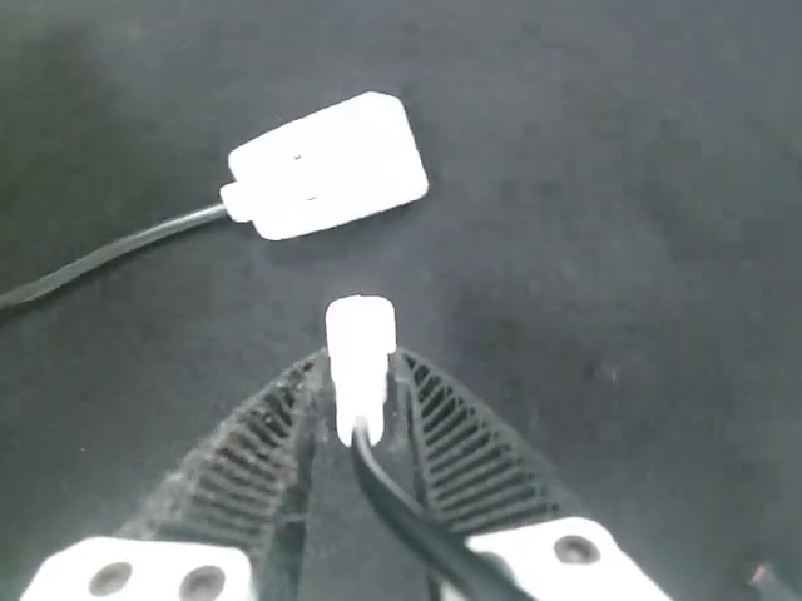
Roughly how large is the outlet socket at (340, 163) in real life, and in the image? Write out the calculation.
Real size ~ 6.1 cm
Edges: (224, 205), (414, 137)
Size in the image = sqrt((414 - 224)**2 + (205 - 137)**2) = 202 px
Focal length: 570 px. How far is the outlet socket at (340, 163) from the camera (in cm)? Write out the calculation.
Depth = focal length * real size / size in the image = 570 * 6.1 / 202 = 17.2 cm
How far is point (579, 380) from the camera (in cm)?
19.8
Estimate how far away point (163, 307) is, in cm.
18.6
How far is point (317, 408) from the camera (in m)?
0.114
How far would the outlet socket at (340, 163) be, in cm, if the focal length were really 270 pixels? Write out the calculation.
Depth = focal length * real size / size in the image = 270 * 6.1 / 202 = 8.2 cm
